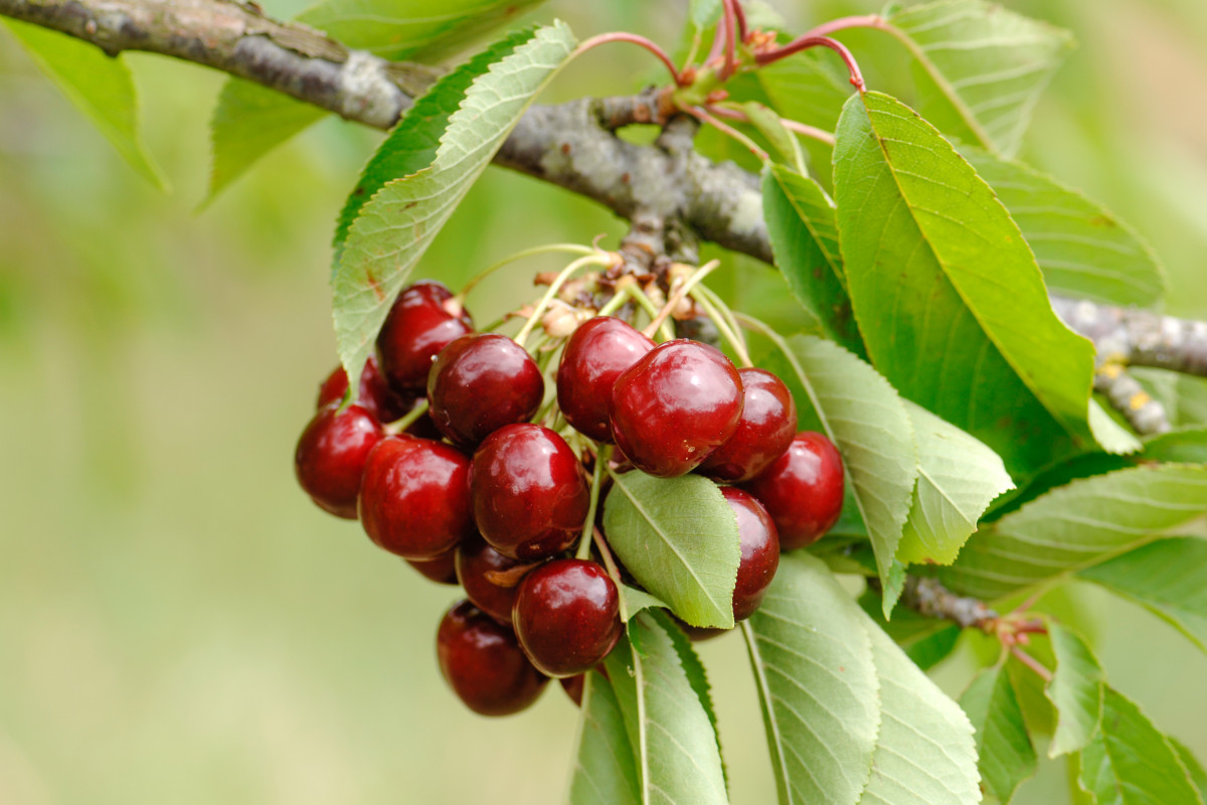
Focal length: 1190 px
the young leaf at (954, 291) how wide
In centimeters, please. approximately 3.6 cm
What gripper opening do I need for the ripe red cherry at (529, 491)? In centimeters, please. approximately 2.3 cm
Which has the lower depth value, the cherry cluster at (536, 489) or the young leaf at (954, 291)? the cherry cluster
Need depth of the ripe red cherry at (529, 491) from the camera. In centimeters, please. approximately 19.7 cm
